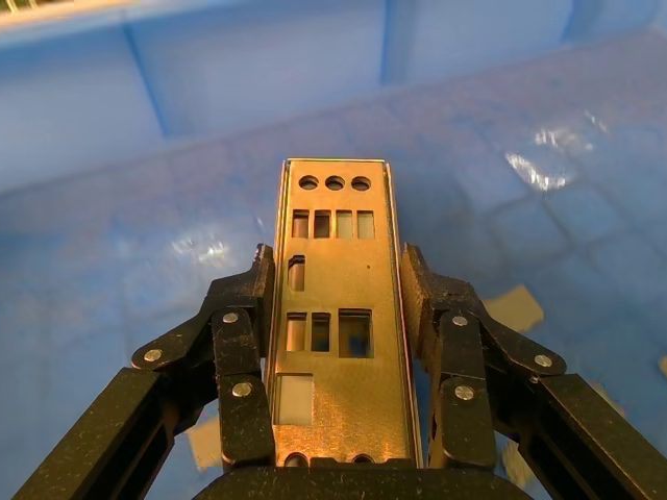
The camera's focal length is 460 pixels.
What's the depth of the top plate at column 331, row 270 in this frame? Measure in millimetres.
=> 163mm.
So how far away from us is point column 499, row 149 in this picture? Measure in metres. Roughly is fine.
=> 0.23m.
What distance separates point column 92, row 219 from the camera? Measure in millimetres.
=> 205mm.
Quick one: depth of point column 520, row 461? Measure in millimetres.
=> 148mm.
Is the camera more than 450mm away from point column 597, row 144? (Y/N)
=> N.
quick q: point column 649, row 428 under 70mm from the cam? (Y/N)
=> N.
